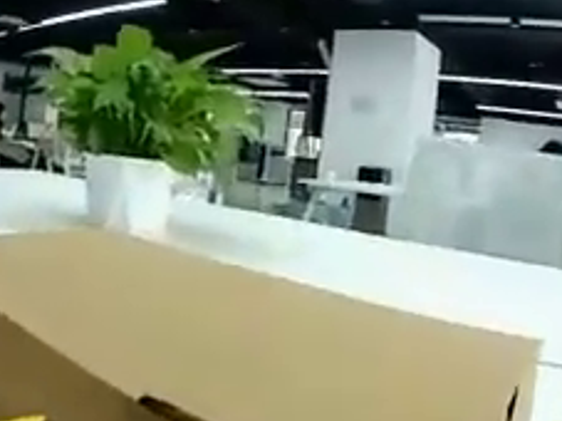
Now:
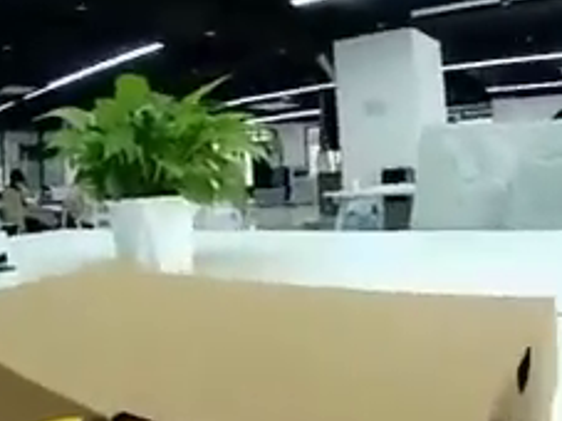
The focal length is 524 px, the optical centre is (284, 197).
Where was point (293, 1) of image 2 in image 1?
out of view
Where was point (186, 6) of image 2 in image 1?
out of view
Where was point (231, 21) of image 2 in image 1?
out of view
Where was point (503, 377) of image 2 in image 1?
moved
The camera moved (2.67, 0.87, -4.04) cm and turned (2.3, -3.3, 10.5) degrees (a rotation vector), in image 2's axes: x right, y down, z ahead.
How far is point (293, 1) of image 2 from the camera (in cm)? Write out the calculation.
Match in image 1: out of view, so can't triangulate
Depth by eye ≈ 457.6 cm
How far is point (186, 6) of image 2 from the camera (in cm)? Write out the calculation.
Match in image 1: out of view, so can't triangulate
Depth by eye ≈ 451.0 cm
